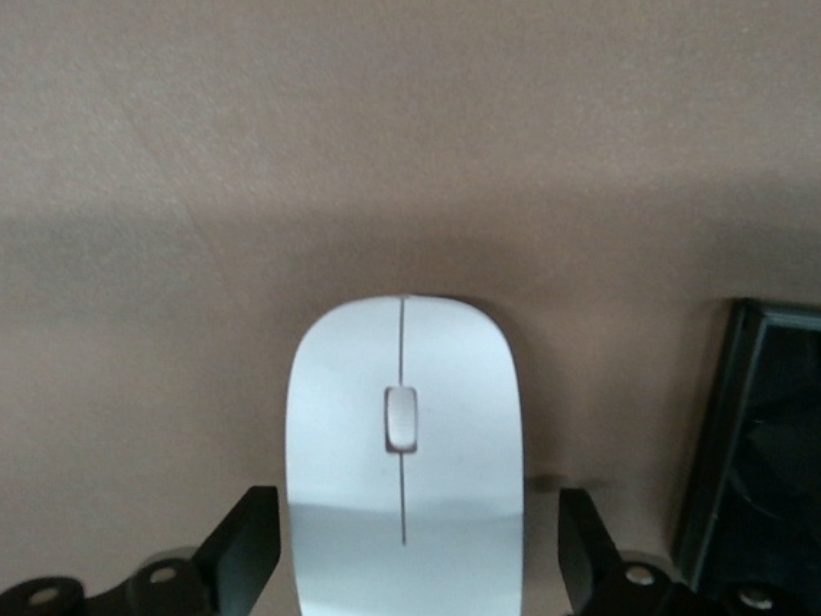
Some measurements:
Input: Would a rule saying the gripper must be to the left of the black phone at [810, 469], in the camera's view, be satisfied? Format: JSON
Output: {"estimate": "yes"}
Input: To shift a zoomed-in viewing window from the white mouse at [403, 456] over to the black phone at [810, 469], would the window move left or right? Format: JSON
Output: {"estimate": "right"}
